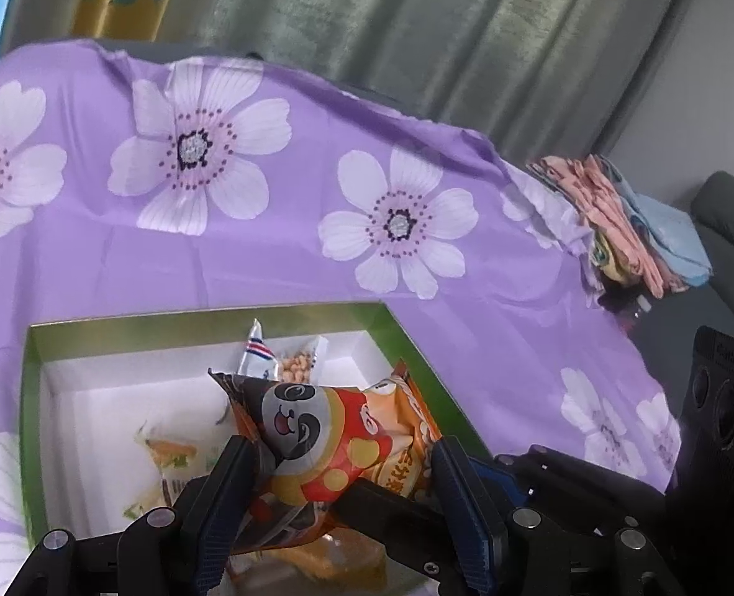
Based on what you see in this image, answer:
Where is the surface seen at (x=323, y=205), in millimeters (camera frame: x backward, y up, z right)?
(-491, 123, -55)

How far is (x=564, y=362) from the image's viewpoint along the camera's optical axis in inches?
21.82

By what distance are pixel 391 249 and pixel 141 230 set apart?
1.081 feet

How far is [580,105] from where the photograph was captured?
107.3 cm

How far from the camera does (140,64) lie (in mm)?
295

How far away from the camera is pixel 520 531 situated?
0.220 feet

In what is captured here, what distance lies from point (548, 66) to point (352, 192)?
3.174ft

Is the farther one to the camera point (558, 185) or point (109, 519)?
point (558, 185)

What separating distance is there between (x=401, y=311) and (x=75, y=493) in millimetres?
376

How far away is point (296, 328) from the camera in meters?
0.283

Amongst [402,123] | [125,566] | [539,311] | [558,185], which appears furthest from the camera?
[558,185]

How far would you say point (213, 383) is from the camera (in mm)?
266

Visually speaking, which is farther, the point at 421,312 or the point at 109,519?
the point at 421,312

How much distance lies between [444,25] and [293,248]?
2.570ft

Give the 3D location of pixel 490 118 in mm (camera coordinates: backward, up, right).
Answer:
(-1022, 547, 371)

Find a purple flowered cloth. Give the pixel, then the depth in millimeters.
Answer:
(225, 256), 403 millimeters

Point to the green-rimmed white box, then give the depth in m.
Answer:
(33, 417), 0.137 m

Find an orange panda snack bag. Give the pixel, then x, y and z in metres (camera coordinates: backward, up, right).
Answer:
(343, 436), at (-0.104, -0.039, -0.006)

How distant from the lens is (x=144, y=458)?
0.199 meters

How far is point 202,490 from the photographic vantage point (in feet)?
0.259
